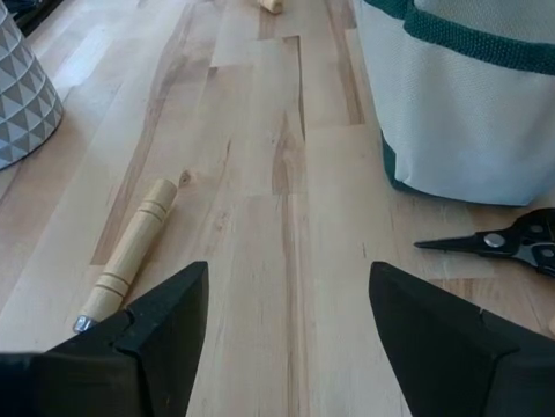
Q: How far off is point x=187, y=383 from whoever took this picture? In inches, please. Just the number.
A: 3.3
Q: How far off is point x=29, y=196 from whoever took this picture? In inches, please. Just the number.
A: 10.4
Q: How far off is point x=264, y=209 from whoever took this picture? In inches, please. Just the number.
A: 9.1
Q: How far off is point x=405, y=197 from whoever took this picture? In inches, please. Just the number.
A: 8.9
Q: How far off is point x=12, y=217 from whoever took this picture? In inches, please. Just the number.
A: 9.9
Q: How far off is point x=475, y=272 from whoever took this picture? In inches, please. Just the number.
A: 7.4
